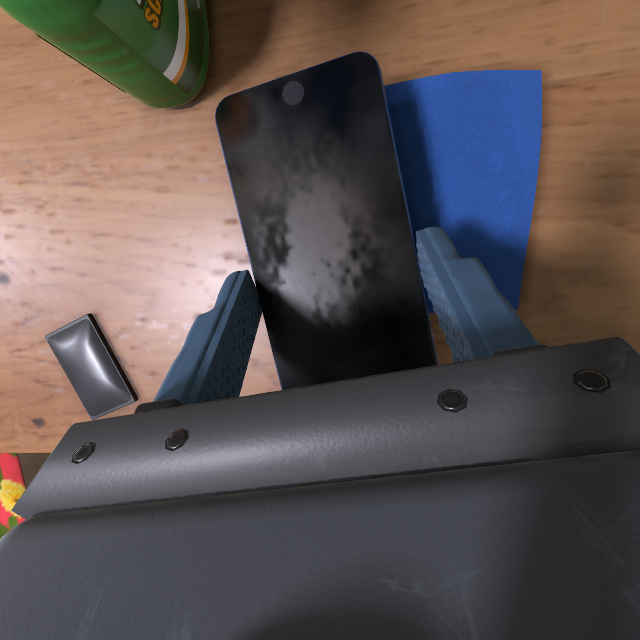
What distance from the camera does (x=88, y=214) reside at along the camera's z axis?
0.21 meters

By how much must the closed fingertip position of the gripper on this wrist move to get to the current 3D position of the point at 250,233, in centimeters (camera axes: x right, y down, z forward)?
(-3.6, -1.6, 0.0)

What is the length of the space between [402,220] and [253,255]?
0.209 ft

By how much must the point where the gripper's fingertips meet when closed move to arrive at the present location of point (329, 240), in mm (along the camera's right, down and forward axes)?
(-2, -12, -5)

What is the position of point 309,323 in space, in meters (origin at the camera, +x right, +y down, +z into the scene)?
(-0.005, 0.002, 0.152)

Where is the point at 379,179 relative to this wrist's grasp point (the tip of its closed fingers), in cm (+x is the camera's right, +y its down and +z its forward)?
(1.8, -3.5, -1.1)

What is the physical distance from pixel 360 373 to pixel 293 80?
122 millimetres

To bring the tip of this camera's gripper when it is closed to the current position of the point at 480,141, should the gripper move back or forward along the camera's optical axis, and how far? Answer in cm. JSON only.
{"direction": "forward", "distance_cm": 1.9}

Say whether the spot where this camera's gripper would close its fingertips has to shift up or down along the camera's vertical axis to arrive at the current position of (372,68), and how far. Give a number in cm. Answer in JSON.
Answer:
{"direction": "up", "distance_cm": 7.5}

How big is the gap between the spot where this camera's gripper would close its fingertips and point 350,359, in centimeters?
3.9

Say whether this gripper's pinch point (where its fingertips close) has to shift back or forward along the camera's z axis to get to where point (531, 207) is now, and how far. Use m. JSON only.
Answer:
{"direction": "forward", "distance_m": 0.021}

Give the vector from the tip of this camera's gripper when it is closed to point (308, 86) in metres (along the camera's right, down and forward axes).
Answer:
(-0.010, -0.071, -0.012)

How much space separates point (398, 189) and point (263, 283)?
0.07 meters

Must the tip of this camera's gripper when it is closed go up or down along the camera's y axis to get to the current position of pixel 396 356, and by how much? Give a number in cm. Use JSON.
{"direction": "down", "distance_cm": 3.6}

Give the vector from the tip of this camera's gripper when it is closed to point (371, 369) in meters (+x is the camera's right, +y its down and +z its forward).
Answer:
(0.016, 0.042, 0.000)

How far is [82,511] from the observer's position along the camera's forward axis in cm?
6.1

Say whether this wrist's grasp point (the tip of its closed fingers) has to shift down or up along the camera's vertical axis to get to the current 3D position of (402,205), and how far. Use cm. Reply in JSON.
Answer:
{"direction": "up", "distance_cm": 2.5}

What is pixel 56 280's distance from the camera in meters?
0.22

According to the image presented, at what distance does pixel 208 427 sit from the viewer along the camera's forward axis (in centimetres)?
6.7

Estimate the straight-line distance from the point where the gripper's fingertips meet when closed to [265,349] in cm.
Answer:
8.0
